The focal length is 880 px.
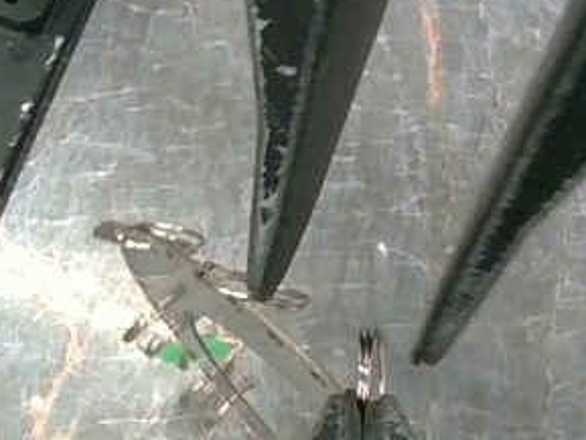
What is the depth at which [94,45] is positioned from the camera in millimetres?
420

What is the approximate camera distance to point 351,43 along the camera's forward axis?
0.486 ft

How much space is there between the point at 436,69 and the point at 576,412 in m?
0.179

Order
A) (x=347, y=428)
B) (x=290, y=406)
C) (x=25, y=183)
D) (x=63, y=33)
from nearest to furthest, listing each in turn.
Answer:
1. (x=347, y=428)
2. (x=290, y=406)
3. (x=25, y=183)
4. (x=63, y=33)

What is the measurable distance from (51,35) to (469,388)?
246 mm

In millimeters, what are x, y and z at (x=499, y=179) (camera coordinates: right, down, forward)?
(33, -6, 136)

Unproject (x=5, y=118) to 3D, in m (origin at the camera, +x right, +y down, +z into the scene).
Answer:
(-0.124, -0.043, 0.401)

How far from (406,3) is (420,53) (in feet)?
0.093

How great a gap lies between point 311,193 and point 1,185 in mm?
262

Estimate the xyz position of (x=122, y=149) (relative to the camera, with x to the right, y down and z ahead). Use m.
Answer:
(-0.074, -0.030, 0.403)

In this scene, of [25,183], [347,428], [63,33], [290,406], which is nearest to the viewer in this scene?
[347,428]

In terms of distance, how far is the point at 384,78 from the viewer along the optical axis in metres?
0.431

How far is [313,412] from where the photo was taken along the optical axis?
1.207 feet

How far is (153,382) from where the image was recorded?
36.6 centimetres

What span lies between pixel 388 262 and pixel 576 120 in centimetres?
27.9

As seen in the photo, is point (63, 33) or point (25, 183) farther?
point (63, 33)

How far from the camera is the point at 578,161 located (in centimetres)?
12.5

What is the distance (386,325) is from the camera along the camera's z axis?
1.266 feet

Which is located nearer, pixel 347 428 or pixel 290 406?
pixel 347 428

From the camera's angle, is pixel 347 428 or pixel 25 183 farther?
pixel 25 183

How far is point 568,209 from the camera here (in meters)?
0.416

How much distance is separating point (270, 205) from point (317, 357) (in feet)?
0.772

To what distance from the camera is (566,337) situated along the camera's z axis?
1.288 feet
